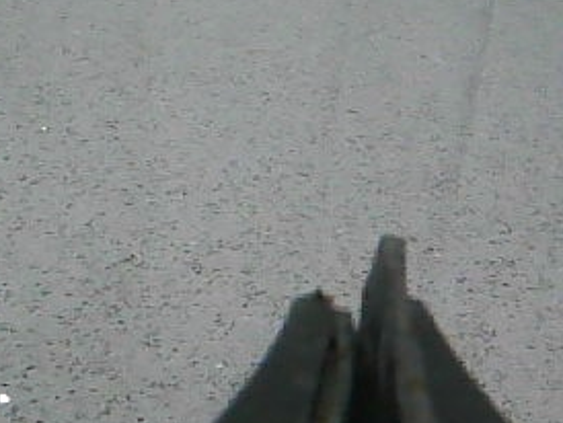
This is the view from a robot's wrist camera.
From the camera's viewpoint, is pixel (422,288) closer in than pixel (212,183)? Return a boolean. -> True
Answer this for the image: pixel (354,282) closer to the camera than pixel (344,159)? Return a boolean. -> True
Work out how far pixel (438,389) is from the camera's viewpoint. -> Estimated at 95 millimetres.
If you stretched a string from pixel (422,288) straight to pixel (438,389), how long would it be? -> My estimate is 323 millimetres.
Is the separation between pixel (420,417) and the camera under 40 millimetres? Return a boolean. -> False
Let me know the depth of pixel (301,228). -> Depth: 450 millimetres.
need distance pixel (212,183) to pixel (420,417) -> 392 millimetres
